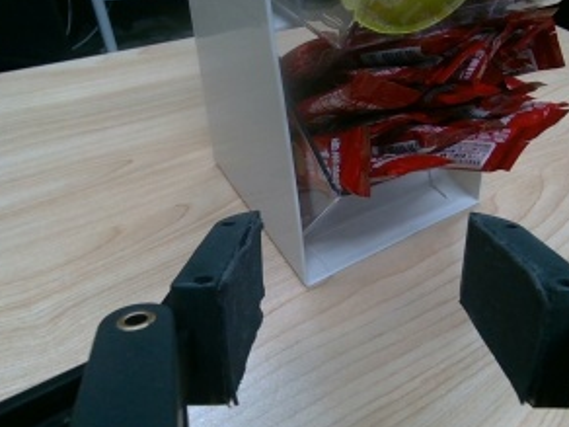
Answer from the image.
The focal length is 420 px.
1. Is it the surface at (104,406) or the surface at (310,162) that's farther from the camera?
the surface at (310,162)
2. Estimate how far from the lens the surface at (538,158) is. I need it in centimetres.
approximately 31.1 cm
3. Which object, the surface at (482,211) or the surface at (419,373), has more distance to the camera?
the surface at (482,211)
4. What's the distance from my viewpoint to the surface at (433,41), in centimetres?
approximately 15.0 cm
5. Looking at this photo, what's the depth of the surface at (106,123), in centimetres?
approximately 34.1 cm
